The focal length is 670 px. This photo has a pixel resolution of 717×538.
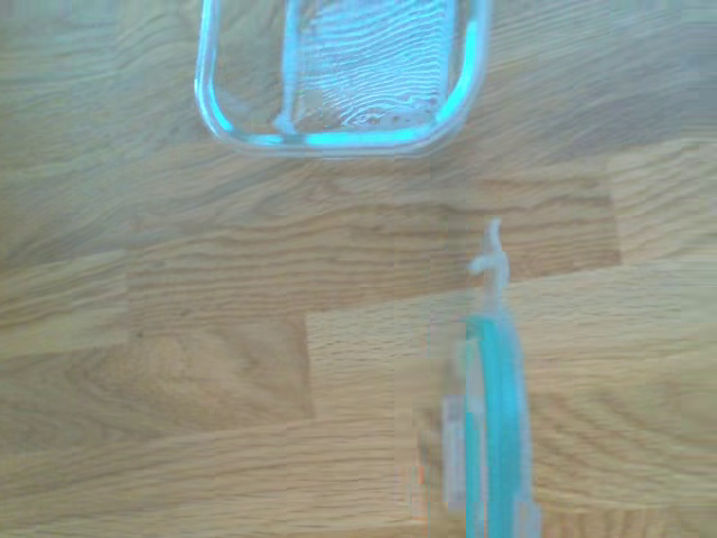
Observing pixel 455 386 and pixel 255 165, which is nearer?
pixel 455 386

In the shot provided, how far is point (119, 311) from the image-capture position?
365mm

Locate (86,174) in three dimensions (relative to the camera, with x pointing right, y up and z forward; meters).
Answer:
(-0.159, 0.056, 0.383)

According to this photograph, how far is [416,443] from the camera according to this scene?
0.310m

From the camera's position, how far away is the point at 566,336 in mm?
296

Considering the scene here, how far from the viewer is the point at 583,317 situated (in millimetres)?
295

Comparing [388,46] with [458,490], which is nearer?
[458,490]

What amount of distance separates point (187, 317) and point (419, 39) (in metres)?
0.185

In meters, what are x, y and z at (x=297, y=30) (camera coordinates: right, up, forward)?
(-0.037, 0.127, 0.355)

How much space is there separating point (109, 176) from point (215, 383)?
134 millimetres

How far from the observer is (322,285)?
334 mm

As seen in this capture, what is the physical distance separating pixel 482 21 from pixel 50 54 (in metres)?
0.254

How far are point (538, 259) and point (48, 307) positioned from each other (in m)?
0.267

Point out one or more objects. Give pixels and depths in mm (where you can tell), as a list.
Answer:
- food container [342,73]: 344 mm
- lid [491,427]

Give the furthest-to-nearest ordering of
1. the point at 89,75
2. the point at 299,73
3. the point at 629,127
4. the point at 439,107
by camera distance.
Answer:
the point at 89,75
the point at 299,73
the point at 439,107
the point at 629,127

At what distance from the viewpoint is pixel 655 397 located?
283 millimetres

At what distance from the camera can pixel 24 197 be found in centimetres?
39.3

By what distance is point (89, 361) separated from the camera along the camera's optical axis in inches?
14.41
